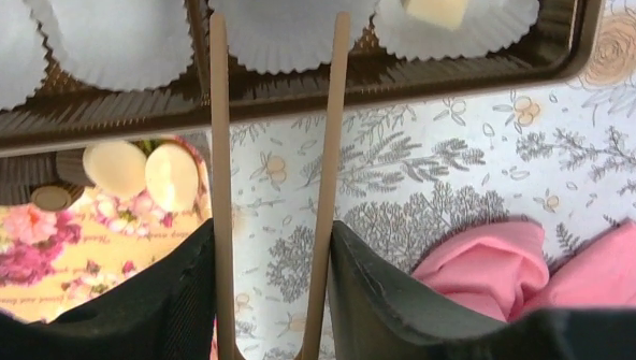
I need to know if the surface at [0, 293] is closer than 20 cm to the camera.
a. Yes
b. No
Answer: b
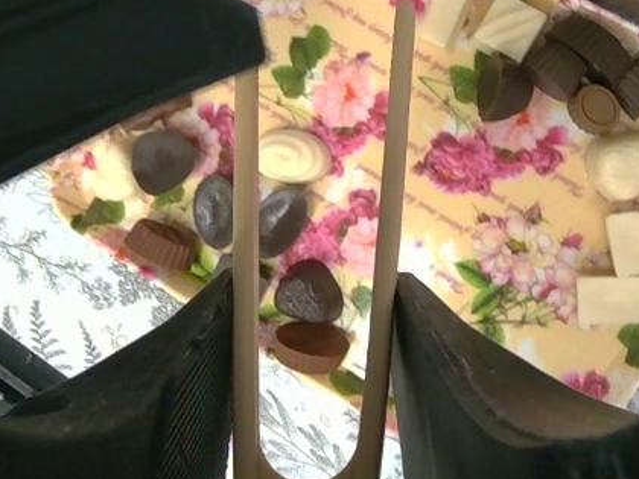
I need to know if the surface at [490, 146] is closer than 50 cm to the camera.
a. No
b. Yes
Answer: b
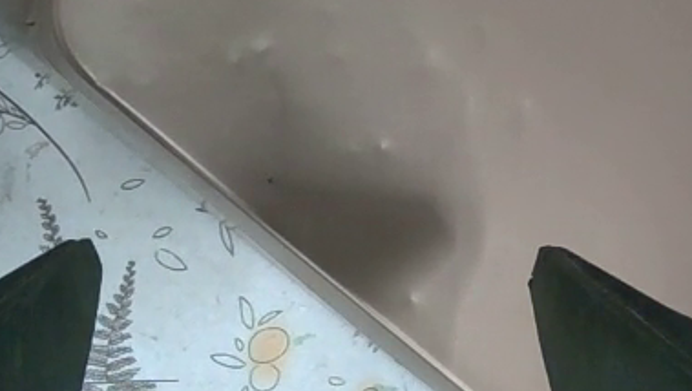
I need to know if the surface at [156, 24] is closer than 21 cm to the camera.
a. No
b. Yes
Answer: b
